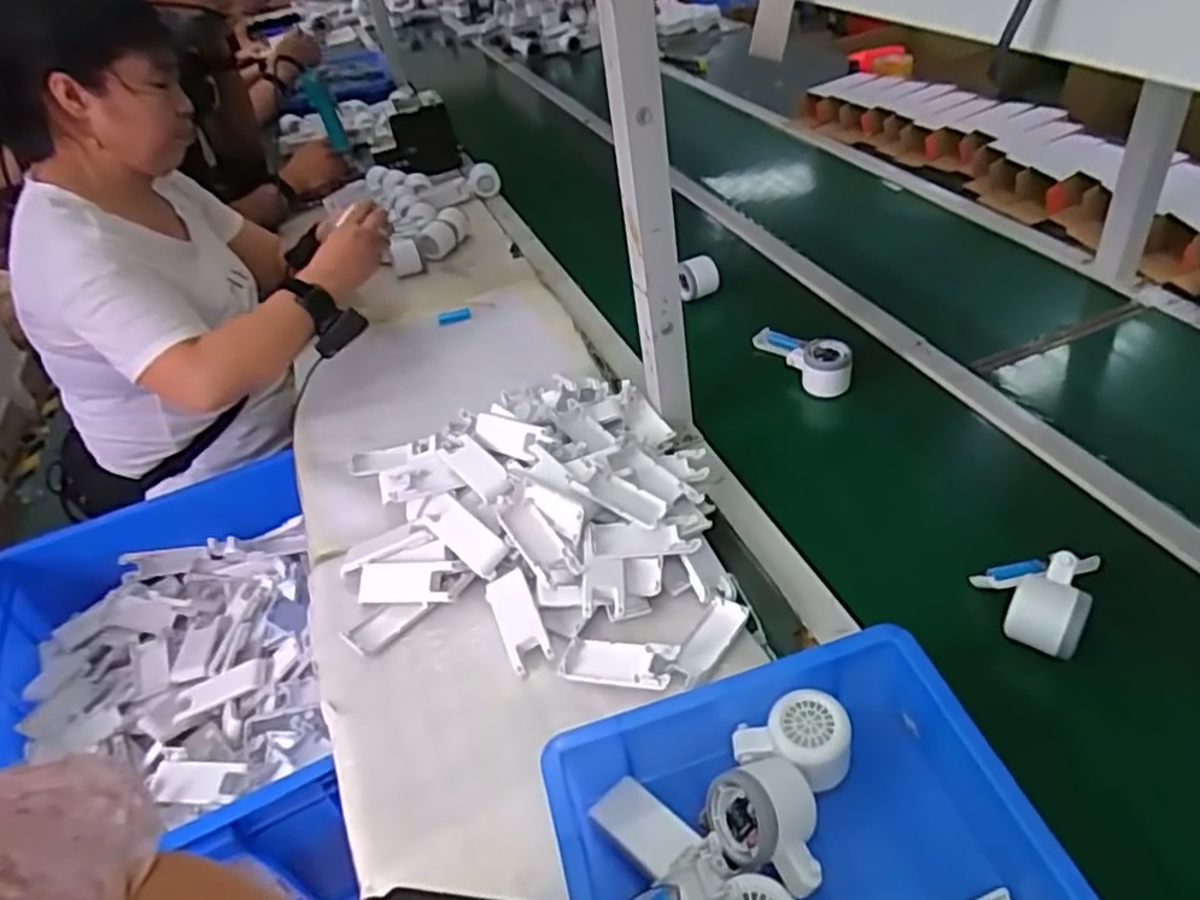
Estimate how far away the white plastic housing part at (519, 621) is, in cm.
71.4
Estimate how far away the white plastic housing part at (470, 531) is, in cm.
77.0
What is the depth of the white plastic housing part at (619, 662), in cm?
67.1
